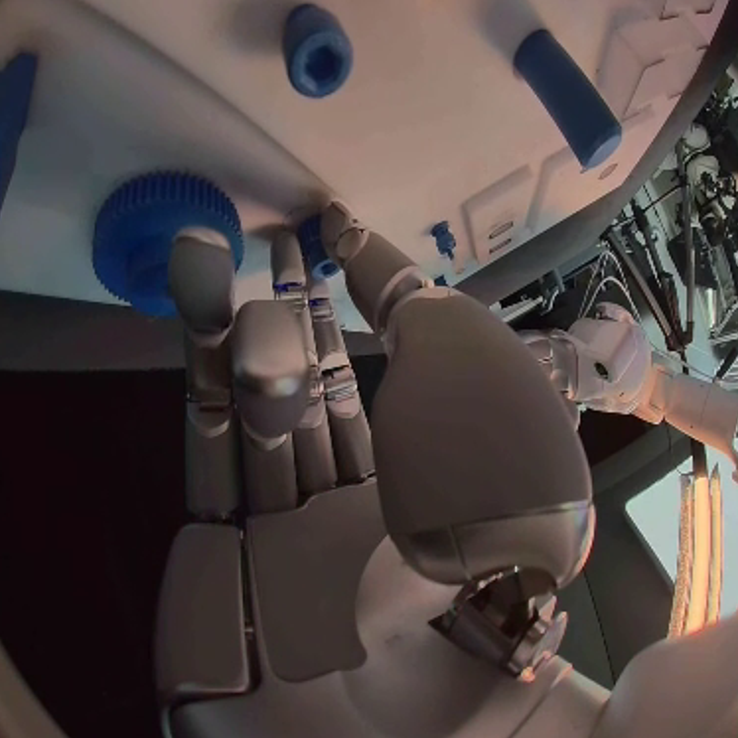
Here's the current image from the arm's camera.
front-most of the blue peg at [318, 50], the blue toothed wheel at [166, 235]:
blue peg
